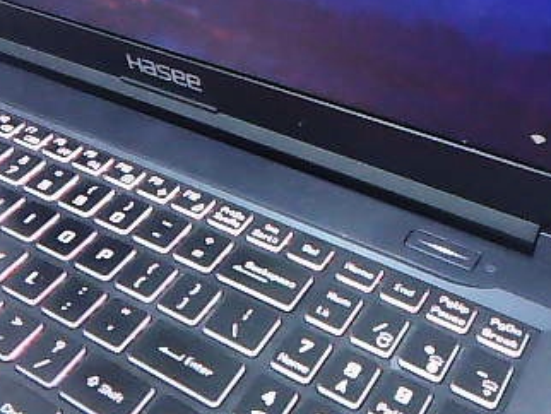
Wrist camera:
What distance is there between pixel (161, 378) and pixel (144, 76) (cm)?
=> 13.4
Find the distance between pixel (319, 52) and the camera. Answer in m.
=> 0.254
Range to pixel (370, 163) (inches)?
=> 10.6
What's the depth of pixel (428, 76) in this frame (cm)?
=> 23.4
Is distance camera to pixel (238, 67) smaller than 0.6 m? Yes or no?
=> Yes.
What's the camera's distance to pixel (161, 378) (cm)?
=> 23.3
